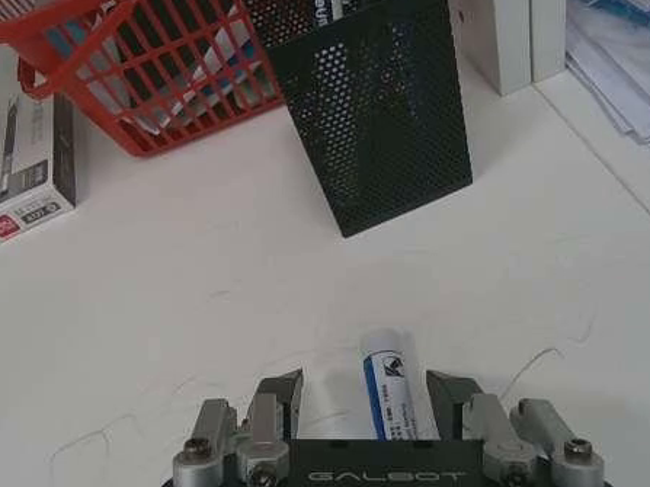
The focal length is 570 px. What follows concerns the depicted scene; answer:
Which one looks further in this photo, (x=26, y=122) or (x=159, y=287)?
(x=26, y=122)

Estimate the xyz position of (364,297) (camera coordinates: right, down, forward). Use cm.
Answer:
(1.8, 2.5, 26.4)

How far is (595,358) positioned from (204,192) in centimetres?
23.4

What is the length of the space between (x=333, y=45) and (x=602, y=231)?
14.2 cm

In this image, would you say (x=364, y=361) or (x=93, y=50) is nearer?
(x=364, y=361)

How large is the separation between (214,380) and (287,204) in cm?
10.7

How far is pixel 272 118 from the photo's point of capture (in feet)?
1.231

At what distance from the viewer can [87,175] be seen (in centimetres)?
39.6

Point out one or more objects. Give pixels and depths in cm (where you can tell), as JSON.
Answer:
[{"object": "red basket", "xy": [115, 38], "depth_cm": 30.6}, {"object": "small box", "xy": [19, 169], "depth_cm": 38.4}, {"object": "blue label", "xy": [393, 388], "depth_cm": 21.7}, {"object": "black mesh pen holder", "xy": [375, 98]}]

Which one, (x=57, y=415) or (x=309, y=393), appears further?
(x=57, y=415)

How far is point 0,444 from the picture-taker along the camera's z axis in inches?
10.83

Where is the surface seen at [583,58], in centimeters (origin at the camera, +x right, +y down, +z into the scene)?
(14.1, -10.0, 30.6)

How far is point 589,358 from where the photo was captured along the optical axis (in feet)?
0.707

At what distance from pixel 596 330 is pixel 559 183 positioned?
0.266 ft

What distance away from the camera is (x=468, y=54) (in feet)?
1.132

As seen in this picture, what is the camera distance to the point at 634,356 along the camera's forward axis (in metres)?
0.211

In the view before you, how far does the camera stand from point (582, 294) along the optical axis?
0.764 ft

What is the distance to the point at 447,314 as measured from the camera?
0.246m
